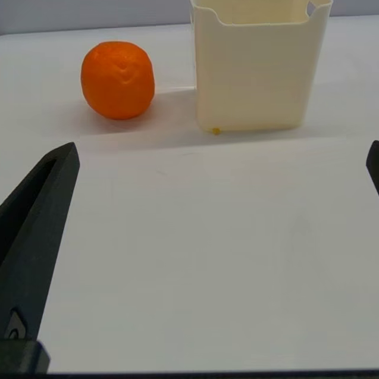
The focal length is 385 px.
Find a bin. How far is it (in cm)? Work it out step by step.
Location: (256, 54)
Edge pixels: (194, 56), (320, 48)
Size in the image = sqrt((320 - 194)^2 + (56 - 48)^2) = 126 px
True size ≈ 10.9 cm
Depth = focal length * true size / size in the image = 385 * 10.9 / 126 = 33.3 cm
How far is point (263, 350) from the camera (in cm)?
22.0
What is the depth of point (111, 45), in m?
0.375
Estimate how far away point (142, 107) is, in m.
0.389
